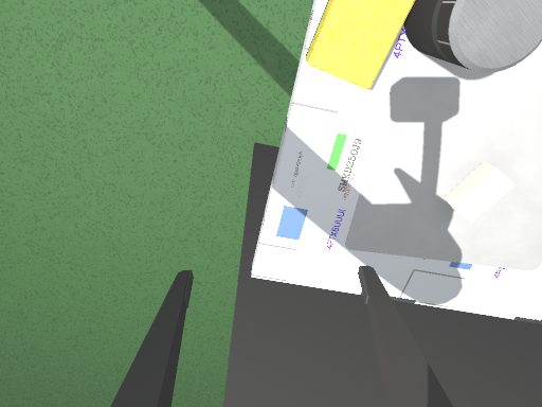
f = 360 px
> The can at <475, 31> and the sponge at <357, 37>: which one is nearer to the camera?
can
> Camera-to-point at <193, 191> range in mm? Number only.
1365
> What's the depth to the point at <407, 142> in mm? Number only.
415
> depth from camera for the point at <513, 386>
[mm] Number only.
566
